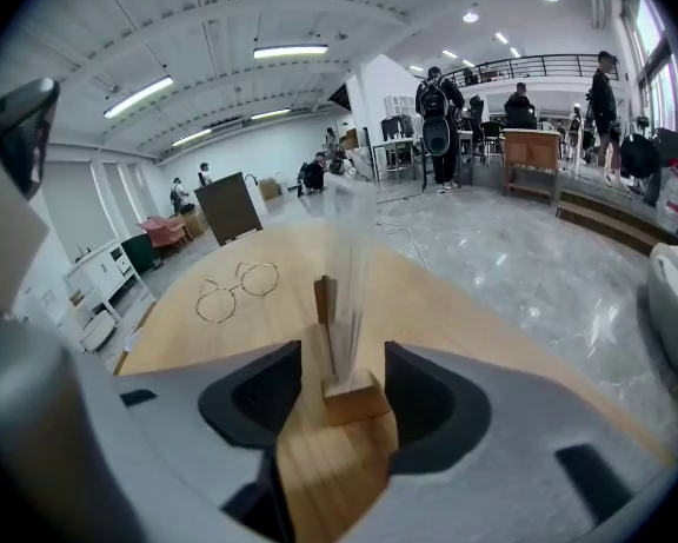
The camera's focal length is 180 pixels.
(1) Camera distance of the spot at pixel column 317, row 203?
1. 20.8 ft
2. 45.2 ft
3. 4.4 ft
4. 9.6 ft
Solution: 4.
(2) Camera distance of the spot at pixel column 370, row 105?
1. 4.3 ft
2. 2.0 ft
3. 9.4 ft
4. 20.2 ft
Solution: 3.
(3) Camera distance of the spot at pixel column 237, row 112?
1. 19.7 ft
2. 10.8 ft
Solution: 2.
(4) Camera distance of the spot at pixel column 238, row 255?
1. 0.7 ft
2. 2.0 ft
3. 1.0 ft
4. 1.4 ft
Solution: 4.
